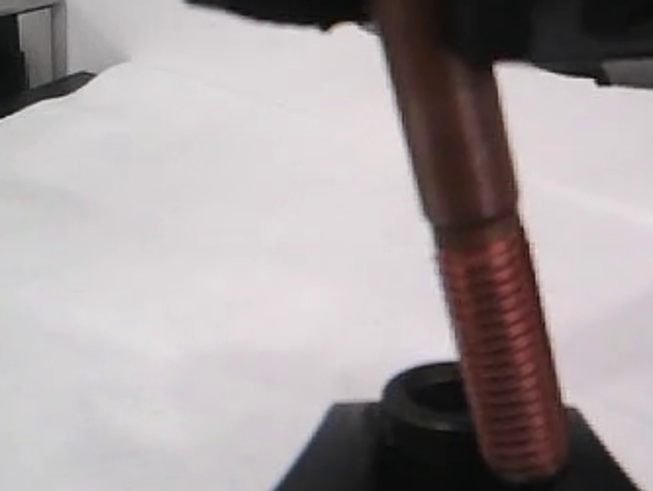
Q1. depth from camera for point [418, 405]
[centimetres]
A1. 10.9 centimetres

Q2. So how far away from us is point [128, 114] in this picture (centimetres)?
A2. 79.5 centimetres

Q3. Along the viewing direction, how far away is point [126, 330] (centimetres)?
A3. 56.1 centimetres

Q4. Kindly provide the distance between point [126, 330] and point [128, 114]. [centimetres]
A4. 28.3 centimetres

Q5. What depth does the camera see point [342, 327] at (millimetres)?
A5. 579 millimetres

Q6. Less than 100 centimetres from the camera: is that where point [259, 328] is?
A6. Yes

